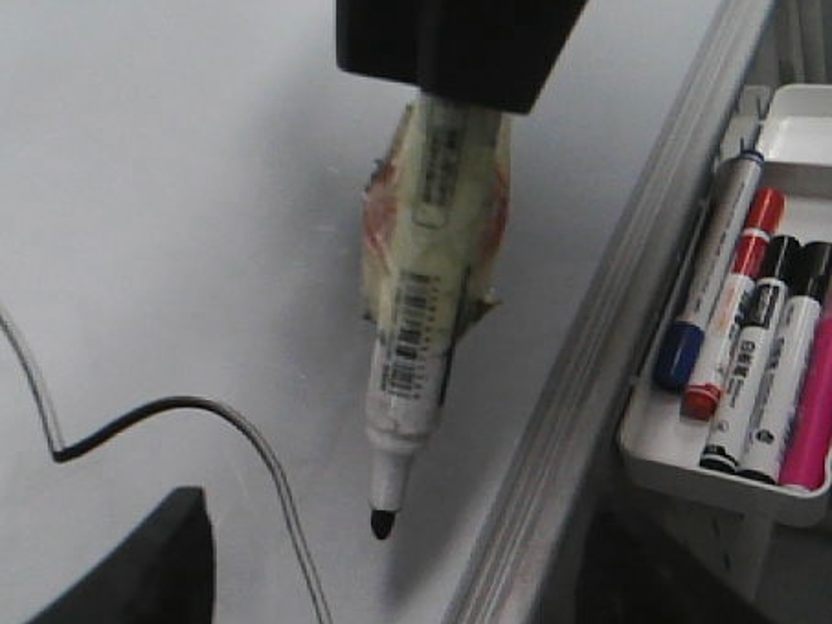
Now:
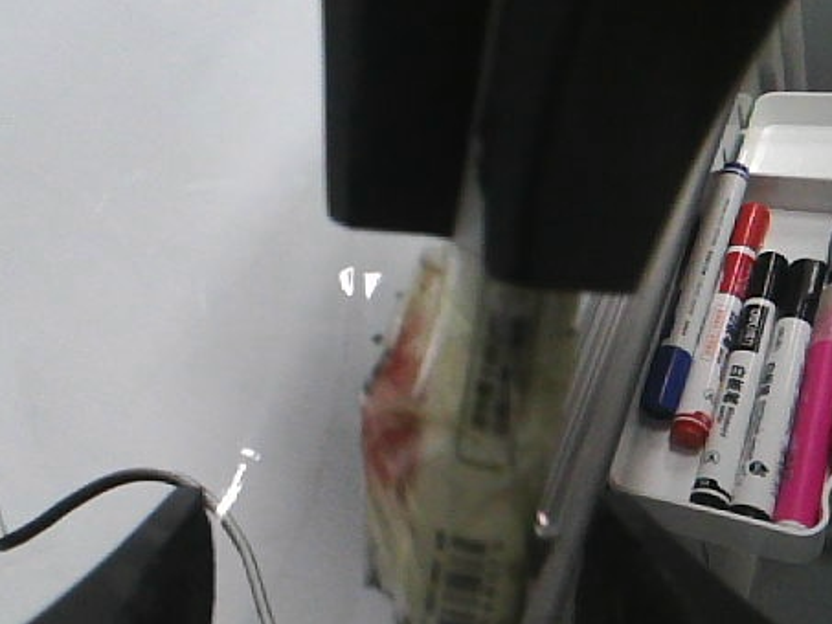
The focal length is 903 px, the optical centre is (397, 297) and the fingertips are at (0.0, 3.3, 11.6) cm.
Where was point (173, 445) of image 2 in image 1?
[214, 370]
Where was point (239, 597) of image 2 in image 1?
[271, 511]
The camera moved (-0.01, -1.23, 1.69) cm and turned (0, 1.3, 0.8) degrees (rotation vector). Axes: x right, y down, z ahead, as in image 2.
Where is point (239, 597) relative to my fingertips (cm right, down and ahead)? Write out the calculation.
Same point in image 1: (271, 511)
Lens distortion: small
Corrected for the turn = (271, 511) rotated by (0, -1.3, -0.8) degrees = (253, 514)
Shift in y = 514 − 597 = -83 px
Pixels from centre = 514 − 297 = 217 px
Depth = (focal length × move down − pixels from centre × move ahead) ÷ shift = (903 × (-1.23) − 217 × 1.69) ÷ (-83) = (-1110.69 − 366.73) ÷ (-83) = -1477.42 ÷ (-83) = 17.8 cm
Right of the camera = (x − centre x) × depth ÷ focal length = (239 − 397) × 17.8 ÷ 903 = -3.1 cm
Down from the camera = (y − centre y) × depth ÷ focal length = (597 − 297) × 17.8 ÷ 903 = 5.9 cm
From the fingertips = (right, down, depth) − fingertips = (-3.1, 5.9, 17.8) − (0.0, 3.3, 11.6) = (-3.1, 2.6, 6.2) cm
If I closed now, would that point be between the fingertips? no
